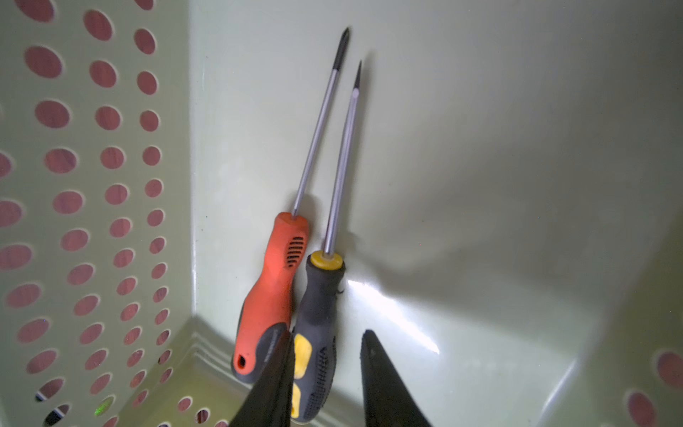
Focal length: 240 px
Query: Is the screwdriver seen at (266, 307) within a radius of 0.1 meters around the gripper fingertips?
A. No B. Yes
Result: B.
